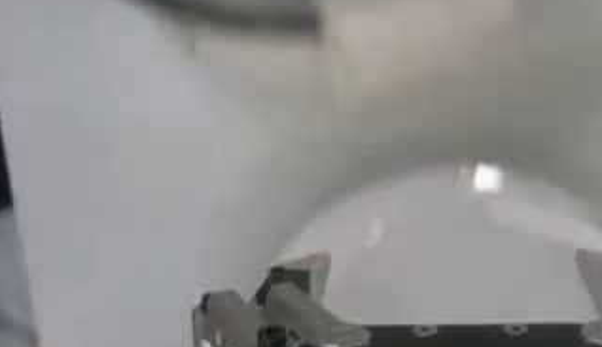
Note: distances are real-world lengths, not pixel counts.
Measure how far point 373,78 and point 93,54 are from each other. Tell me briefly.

Measured in 3D, the distance from point 373,78 to point 93,54 is 278mm.

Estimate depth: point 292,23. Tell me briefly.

The camera is separated from point 292,23 by 286mm.

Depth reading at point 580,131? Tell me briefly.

In this image, the depth of point 580,131 is roughly 429mm.

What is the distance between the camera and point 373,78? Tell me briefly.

Along the camera's viewing axis, point 373,78 is 267mm out.

